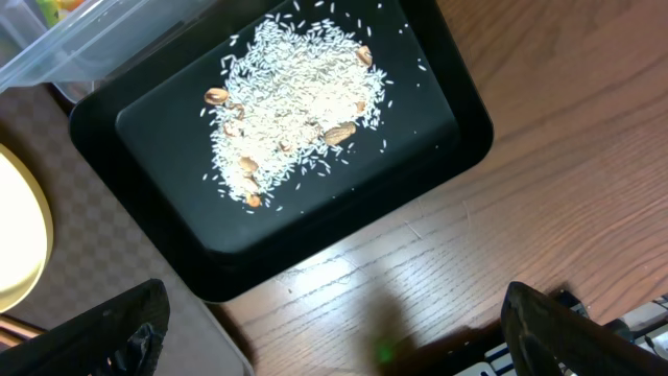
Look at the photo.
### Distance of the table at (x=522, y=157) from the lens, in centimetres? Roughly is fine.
roughly 30 centimeters

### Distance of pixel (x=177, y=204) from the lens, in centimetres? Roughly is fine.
roughly 30 centimeters

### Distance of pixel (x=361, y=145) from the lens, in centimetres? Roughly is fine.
roughly 29 centimeters

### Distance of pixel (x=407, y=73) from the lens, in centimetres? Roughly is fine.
roughly 27 centimeters

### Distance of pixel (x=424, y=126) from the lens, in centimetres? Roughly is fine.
roughly 29 centimeters

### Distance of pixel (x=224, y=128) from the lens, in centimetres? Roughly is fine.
roughly 28 centimeters

